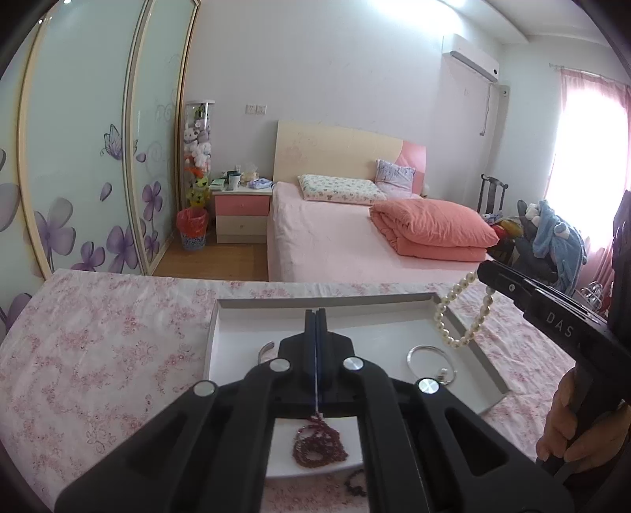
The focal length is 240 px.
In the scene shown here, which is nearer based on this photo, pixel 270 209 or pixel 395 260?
pixel 395 260

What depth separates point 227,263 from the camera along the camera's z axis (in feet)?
5.615

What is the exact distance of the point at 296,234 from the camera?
1269 mm

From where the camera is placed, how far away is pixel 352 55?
5.308 feet

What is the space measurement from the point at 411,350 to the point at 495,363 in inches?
5.99

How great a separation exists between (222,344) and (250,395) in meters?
0.226

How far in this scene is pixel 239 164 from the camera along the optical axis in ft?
6.490

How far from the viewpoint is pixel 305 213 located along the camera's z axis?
151.4 cm

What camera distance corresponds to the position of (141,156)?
1146 millimetres

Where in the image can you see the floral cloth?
[99, 355]

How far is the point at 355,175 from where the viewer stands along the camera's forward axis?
2.144 meters

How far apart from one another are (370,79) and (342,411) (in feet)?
8.075

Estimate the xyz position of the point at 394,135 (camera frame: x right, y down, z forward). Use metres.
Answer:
(0.784, -1.201, 2.091)

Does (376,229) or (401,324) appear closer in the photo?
(401,324)

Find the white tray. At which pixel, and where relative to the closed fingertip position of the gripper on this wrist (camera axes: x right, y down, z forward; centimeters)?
[221,324], offset (-11.8, 5.0, 15.4)

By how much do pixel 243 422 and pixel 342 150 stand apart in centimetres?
222.1

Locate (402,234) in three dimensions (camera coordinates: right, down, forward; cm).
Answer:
(46.6, -12.1, 123.5)

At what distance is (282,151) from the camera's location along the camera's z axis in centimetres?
192.8

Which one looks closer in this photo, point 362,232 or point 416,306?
point 416,306
